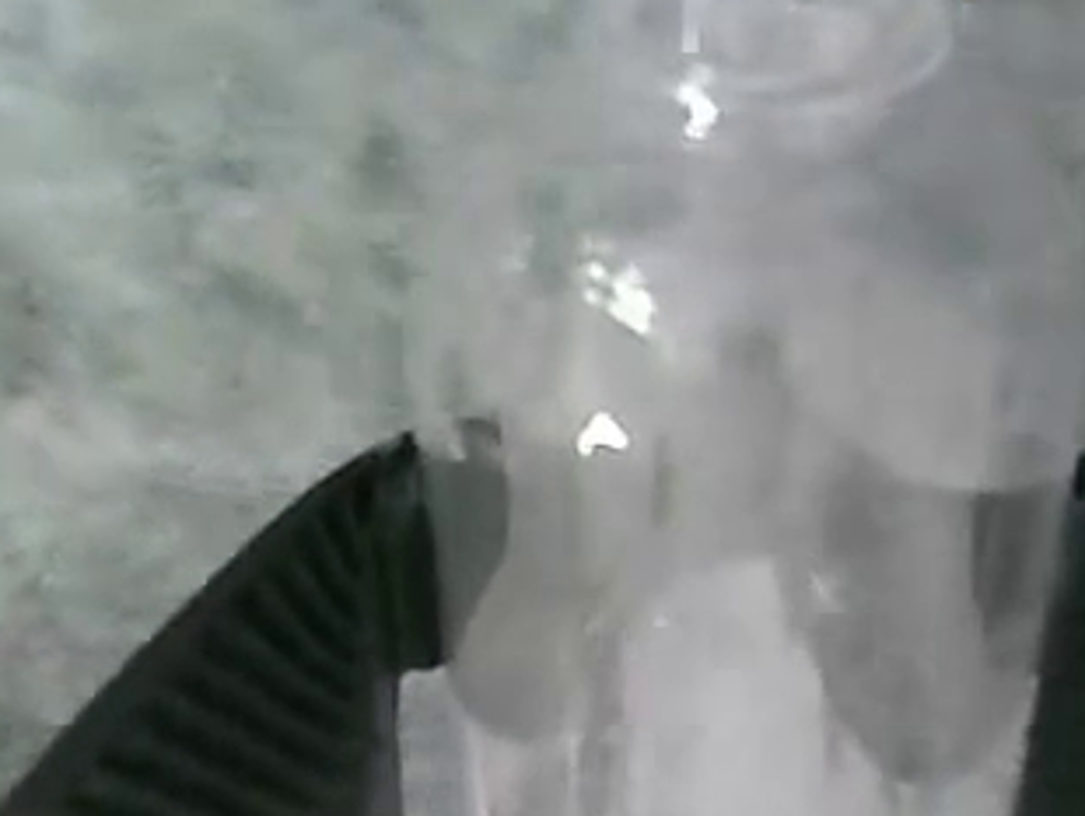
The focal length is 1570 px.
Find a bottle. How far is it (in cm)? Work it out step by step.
Location: (761, 323)
Endpoints: (428, 413), (1083, 413)
Span in the image = 1083 - 428 = 655 px
Real span ≈ 5.1 cm
Depth = focal length * real span / span in the image = 1570 * 5.1 / 655 = 12.2 cm
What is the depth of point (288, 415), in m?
0.14
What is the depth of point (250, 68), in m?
0.12
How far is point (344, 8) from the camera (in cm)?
12.0
